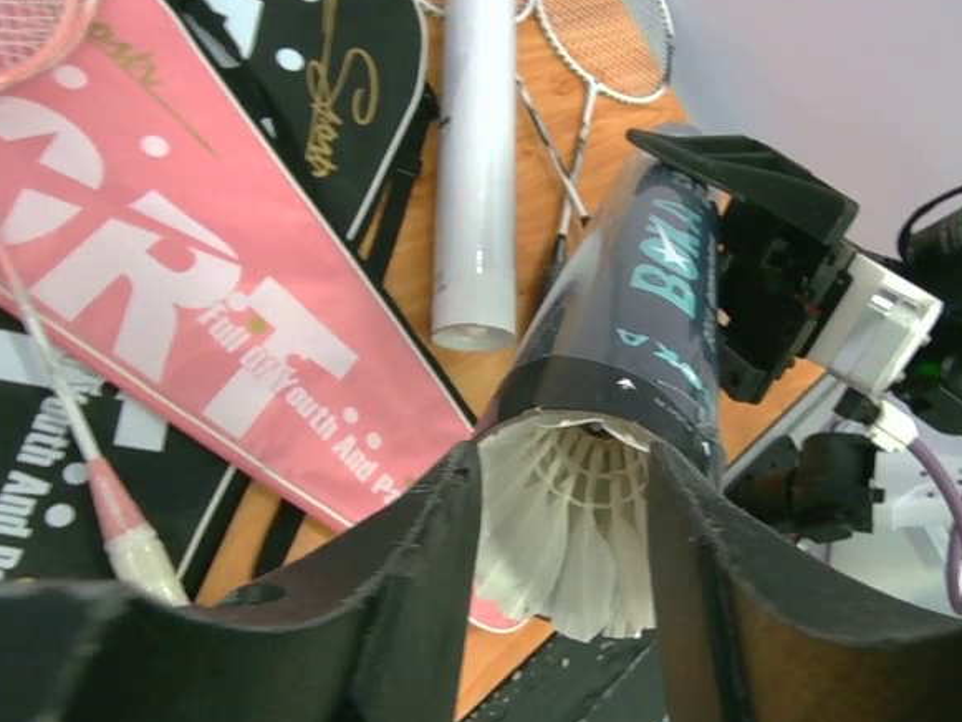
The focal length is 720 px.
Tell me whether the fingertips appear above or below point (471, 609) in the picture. above
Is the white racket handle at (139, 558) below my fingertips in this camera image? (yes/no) yes
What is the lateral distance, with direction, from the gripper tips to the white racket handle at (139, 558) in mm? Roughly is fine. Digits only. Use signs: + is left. 235
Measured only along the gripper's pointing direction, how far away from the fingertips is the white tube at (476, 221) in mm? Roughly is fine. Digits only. 360
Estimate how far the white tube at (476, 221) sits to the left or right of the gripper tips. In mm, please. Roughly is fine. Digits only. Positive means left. 73
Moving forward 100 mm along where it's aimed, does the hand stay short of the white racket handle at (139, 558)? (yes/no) no
